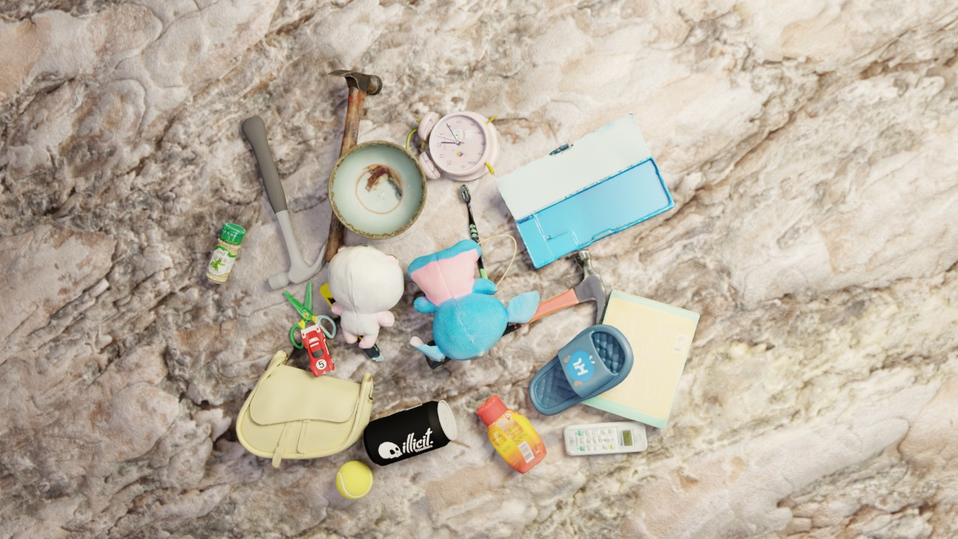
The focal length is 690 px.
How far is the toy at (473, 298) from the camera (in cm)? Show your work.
Edges: (413, 301), (539, 300)
Physical size across the line of sight ≈ 20.4 cm
Apparent size = √((539 − 413)² + (301 − 300)²) = 126 px
Distance from the camera = focal length × physical size / apparent size = 690 × 20.4 / 126 = 111.7 cm
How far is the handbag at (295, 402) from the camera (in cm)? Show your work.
Edges: (239, 409), (371, 409)
Physical size across the line of sight ≈ 23.3 cm
Apparent size = 371 − 239 = 132 px
Distance from the camera = focal length × physical size / apparent size = 690 × 23.3 / 132 = 121.8 cm
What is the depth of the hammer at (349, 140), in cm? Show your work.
Edges: (336, 69), (331, 258)
Physical size across the line of sight ≈ 32.3 cm
Apparent size = √((336 − 331)² + (258 − 69)²) = 189 px
Distance from the camera = focal length × physical size / apparent size = 690 × 32.3 / 189 = 117.9 cm
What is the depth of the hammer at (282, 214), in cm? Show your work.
Edges: (257, 116), (287, 286)
Physical size across the line of sight ≈ 31.0 cm
Apparent size = √((287 − 257)² + (286 − 116)²) = 173 px
Distance from the camera = focal length × physical size / apparent size = 690 × 31.0 / 173 = 123.6 cm
